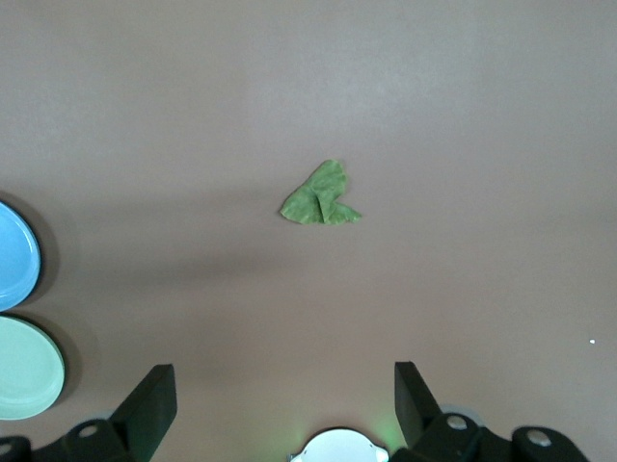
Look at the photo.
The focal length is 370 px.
- I want to know how far the spot at pixel x=557, y=364 is from the camera.
- It's about 26.5 in away.
- Along the viewing direction, how far away is the spot at pixel x=32, y=64?
- About 20.5 in.
- Tell me the distance between the spot at pixel x=486, y=62 and the spot at pixel x=32, y=64.
- Straight line: 25.5 in.
- how far behind the spot at pixel x=486, y=62, depth-wise, is the spot at pixel x=40, y=408?
- Just about 3.8 in.
- For this image, determine the depth of the spot at pixel x=532, y=221.
- 23.7 in, roughly.
- Estimate depth: the spot at pixel x=388, y=387.
- The camera is 26.5 in from the spot at pixel x=388, y=387.
- The spot at pixel x=28, y=293 is how far from the camera?
- Somewhere near 22.6 in.
